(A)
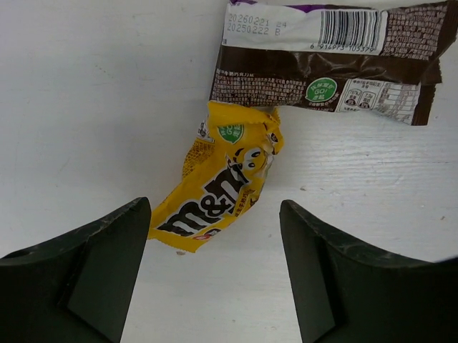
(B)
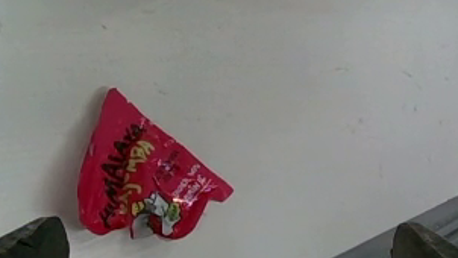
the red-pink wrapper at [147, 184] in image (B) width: 8.0 cm
